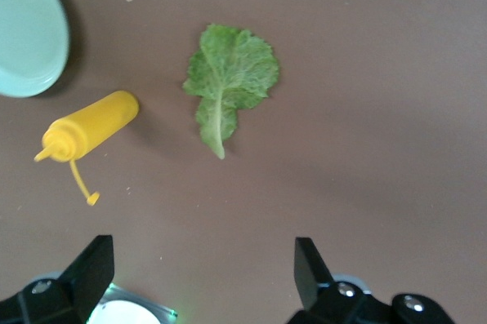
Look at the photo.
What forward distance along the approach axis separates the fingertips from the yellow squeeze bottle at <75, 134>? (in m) 0.183 metres or so.
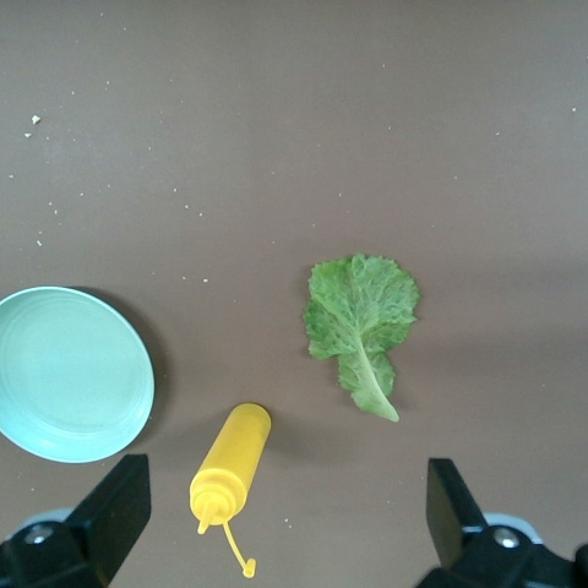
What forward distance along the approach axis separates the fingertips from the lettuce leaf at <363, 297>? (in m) 0.311 metres or so.
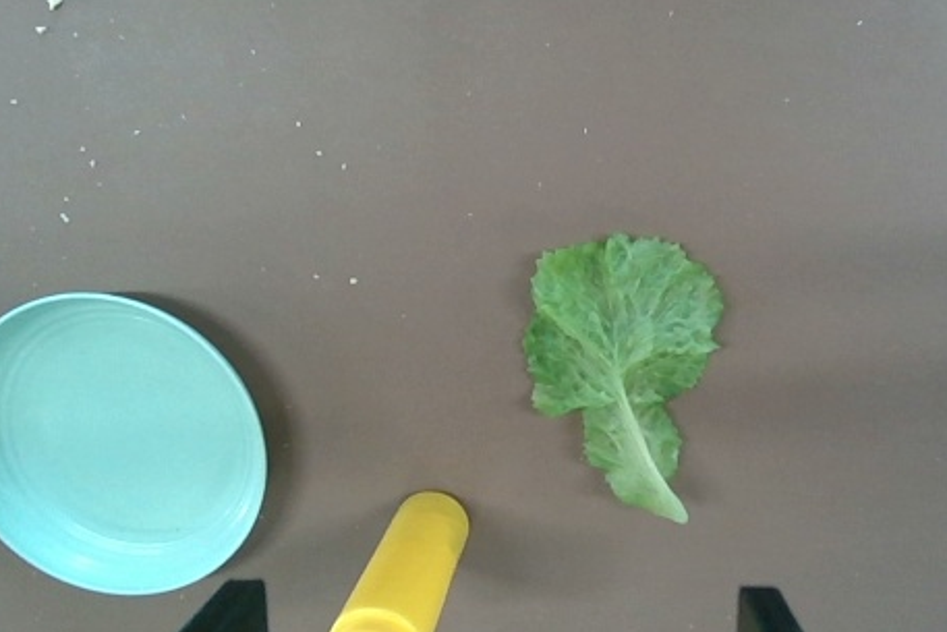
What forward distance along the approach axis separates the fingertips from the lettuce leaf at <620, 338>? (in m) 0.299 metres or so.
